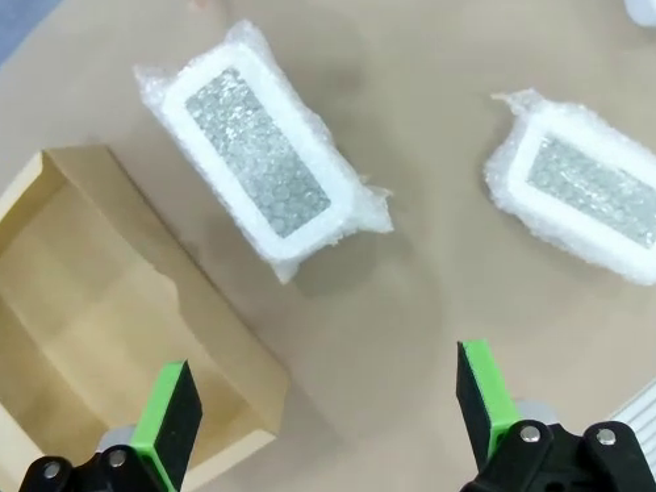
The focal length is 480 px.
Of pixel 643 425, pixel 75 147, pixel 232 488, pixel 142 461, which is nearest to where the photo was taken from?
pixel 142 461

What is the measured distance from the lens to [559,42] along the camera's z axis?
1.050ft

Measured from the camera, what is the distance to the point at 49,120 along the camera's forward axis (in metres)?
0.344

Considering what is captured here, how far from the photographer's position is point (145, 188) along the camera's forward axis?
35.4 centimetres

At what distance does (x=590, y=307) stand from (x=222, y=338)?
30.1 centimetres

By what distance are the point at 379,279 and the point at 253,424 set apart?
0.143 metres

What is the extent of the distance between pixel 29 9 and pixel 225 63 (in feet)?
4.632

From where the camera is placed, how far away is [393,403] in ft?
1.268

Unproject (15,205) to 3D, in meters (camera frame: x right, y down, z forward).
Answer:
(-0.210, -0.025, 0.272)

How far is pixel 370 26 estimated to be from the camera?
0.324m

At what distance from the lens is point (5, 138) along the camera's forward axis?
13.70 inches

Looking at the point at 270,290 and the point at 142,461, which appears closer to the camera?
the point at 142,461

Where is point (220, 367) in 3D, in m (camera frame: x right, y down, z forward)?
(-0.068, 0.078, 0.294)

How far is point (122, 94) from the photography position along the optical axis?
13.32 inches

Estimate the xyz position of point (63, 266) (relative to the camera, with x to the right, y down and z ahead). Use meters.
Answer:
(-0.227, 0.019, 0.368)

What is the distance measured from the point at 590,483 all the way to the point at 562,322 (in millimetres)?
319

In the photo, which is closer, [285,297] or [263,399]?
[263,399]

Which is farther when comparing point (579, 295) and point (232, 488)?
point (232, 488)

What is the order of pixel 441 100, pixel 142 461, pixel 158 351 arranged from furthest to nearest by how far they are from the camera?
pixel 158 351 > pixel 441 100 > pixel 142 461

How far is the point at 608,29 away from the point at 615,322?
0.824 feet

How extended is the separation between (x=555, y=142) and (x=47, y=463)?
0.315 m

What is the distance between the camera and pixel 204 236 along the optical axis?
14.19 inches

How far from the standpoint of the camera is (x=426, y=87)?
33.2 centimetres
